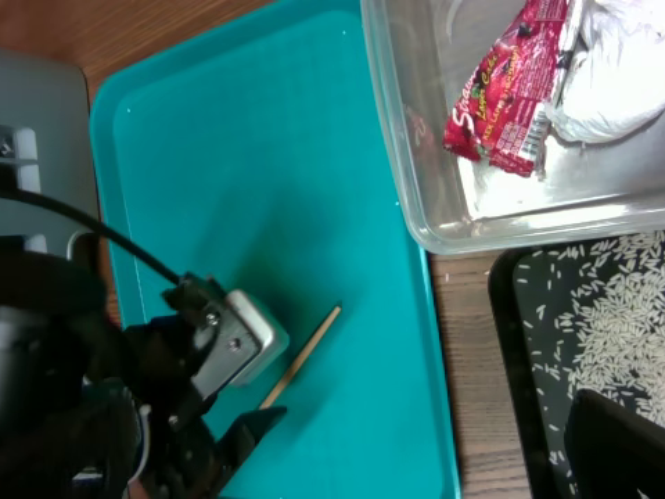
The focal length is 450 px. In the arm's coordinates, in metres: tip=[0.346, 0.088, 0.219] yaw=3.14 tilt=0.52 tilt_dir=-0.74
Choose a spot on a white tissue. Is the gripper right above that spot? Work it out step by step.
White tissue: pixel (628, 75)
Spot straight below the gripper: (481, 272)
Offset right in the picture ≈ 0.074 m
Offset up in the picture ≈ 0.110 m
Picture right, in the arm's axes = (cos(yaw), sin(yaw)) = (cos(3.14), sin(3.14)) = (-1.000, 0.002)
Picture up, in the arm's axes = (-sin(yaw), cos(yaw)) = (-0.002, -1.000)
Move = offset right × picture right + offset up × picture up = 0.074 × (-1.000, 0.002) + 0.110 × (-0.002, -1.000) = (-0.074, -0.110) m
Goal = tip + move = (0.346, 0.088) + (-0.074, -0.110) = (0.272, -0.022) m
Distance to move = √((-0.074)² + (-0.110)²) = 0.133 m
Lined up (within 0.02 m)? 0.133 ≥ 0.02, so no
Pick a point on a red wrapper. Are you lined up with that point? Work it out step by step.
Red wrapper: pixel (496, 126)
Spot straight below the gripper: (481, 272)
Offset right in the picture ≈ 0.009 m
Offset up in the picture ≈ 0.093 m
Picture right, in the arm's axes = (cos(yaw), sin(yaw)) = (cos(3.14), sin(3.14)) = (-1.000, 0.002)
Picture up, in the arm's axes = (-sin(yaw), cos(yaw)) = (-0.002, -1.000)
Move = offset right × picture right + offset up × picture up = 0.009 × (-1.000, 0.002) + 0.093 × (-0.002, -1.000) = (-0.009, -0.093) m
Goal = tip + move = (0.346, 0.088) + (-0.009, -0.093) = (0.337, -0.005) m
Distance to move = √((-0.009)² + (-0.093)²) = 0.093 m
Lined up (within 0.02 m)? 0.093 ≥ 0.02, so no
